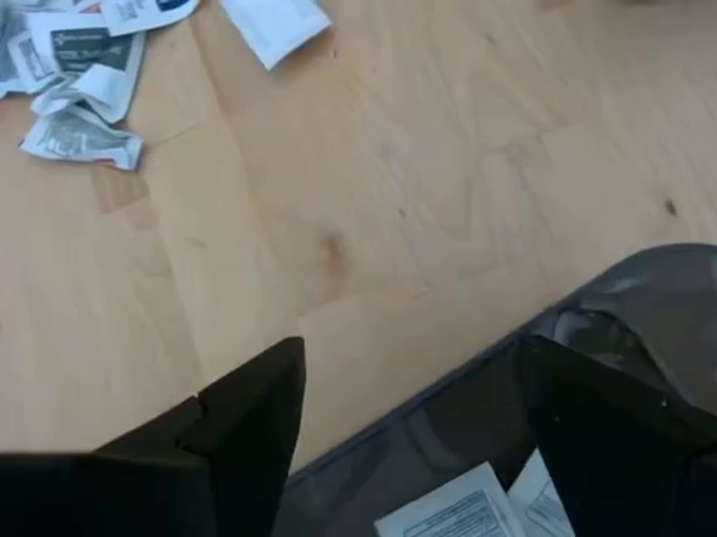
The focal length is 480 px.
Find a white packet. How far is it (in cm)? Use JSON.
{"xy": [69, 134], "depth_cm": 23.0}
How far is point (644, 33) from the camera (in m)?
0.19
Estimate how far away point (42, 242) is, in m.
0.23
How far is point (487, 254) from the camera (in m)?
0.19
